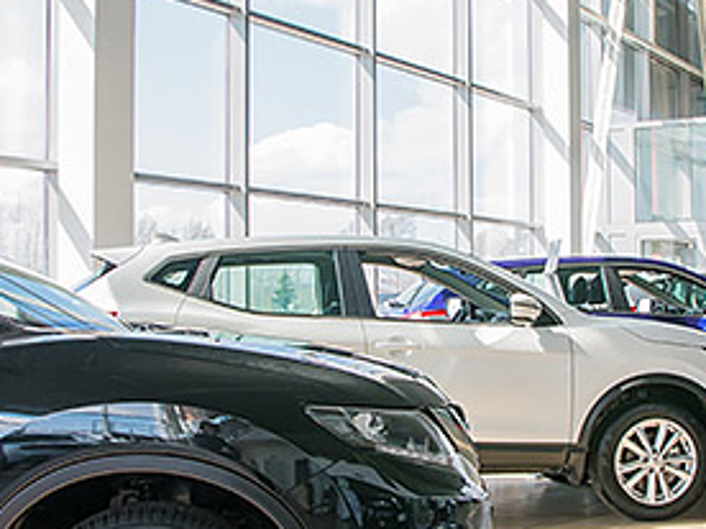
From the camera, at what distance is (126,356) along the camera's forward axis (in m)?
3.06

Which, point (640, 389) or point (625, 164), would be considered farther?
point (625, 164)

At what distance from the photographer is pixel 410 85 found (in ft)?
47.8

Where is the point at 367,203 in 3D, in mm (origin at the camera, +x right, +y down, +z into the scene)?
(160, -664, 13671)

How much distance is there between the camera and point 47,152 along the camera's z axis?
33.6 feet

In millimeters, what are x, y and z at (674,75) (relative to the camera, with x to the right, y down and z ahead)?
(5650, -3338, 21814)

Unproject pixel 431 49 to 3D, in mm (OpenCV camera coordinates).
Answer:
(937, -2561, 15023)

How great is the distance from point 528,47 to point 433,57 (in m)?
2.52

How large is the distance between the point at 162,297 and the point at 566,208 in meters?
11.6

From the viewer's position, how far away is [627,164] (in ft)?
62.8

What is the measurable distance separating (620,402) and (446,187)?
8.86 metres

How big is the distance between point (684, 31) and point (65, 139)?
14615 millimetres

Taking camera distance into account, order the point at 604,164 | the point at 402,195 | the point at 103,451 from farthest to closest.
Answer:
the point at 604,164
the point at 402,195
the point at 103,451

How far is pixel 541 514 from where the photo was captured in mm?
7011

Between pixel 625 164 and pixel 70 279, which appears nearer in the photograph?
pixel 70 279

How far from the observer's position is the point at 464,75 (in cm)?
1551

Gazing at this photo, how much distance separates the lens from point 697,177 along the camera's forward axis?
19.1 metres

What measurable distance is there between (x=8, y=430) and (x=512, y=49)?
1461 cm

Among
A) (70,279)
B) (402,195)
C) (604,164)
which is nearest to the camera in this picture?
(70,279)

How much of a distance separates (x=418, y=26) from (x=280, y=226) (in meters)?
3.71

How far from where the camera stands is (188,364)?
3.07m

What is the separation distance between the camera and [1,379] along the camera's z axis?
2999 mm

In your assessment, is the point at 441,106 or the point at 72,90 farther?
the point at 441,106
